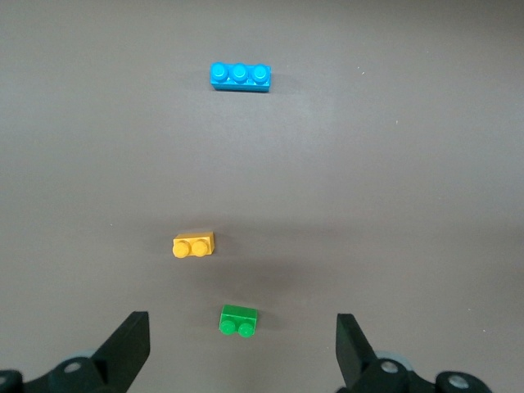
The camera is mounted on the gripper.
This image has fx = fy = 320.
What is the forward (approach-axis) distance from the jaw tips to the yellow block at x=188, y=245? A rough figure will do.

Around 14 in to go.

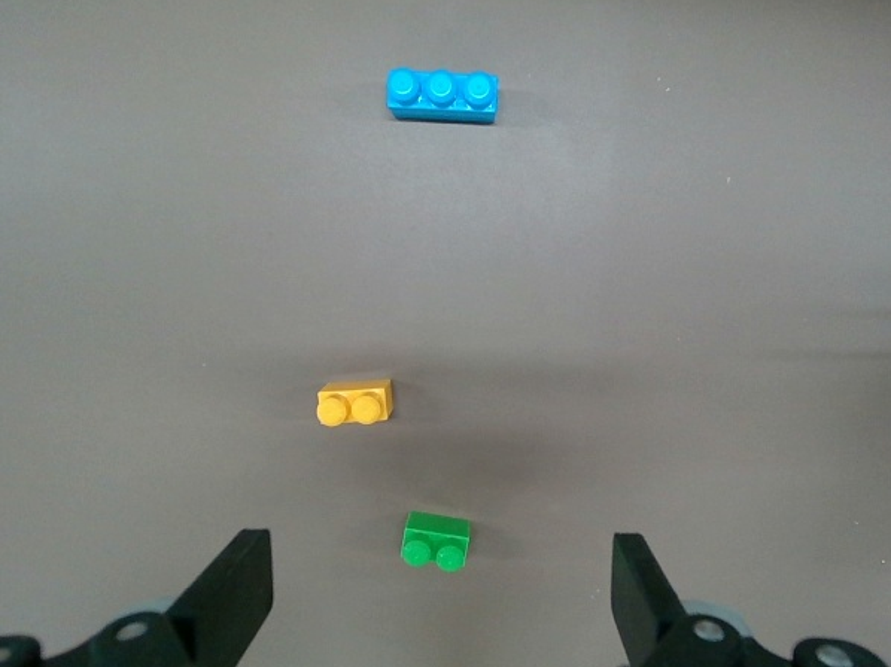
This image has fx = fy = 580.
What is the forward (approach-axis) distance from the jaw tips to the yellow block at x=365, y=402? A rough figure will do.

Around 14 in to go.

